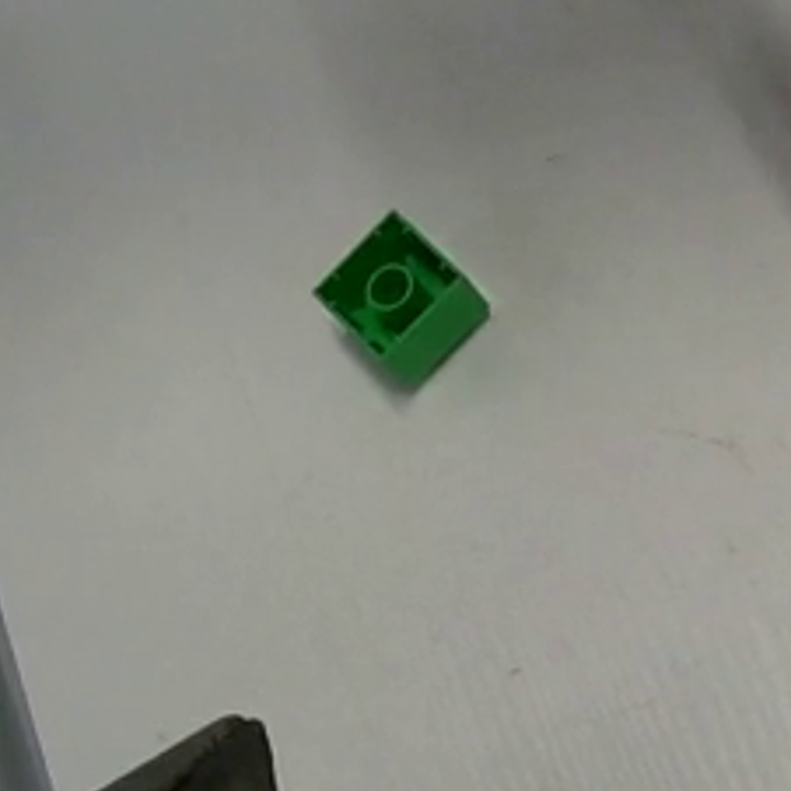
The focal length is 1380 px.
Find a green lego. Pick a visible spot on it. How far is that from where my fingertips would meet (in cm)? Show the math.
Where the fingertips would meet: pixel (544, 754), depth ≈ 14.9 cm
Green lego: pixel (397, 292), depth ≈ 37.1 cm
Ahead = object depth - fingertip depth = 37.1 - 14.9 = 22.2 cm
Right of the fingertips ≈ -4.9 cm
Down from the fingertips ≈ -10.0 cm
Total distance = √(ahead² + right² + down²) = √(22.2² + (-4.9)² + (-10.0)²) = 24.8 cm
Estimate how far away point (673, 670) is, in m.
0.336
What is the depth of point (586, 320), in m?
0.366
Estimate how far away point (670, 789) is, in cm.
33.0
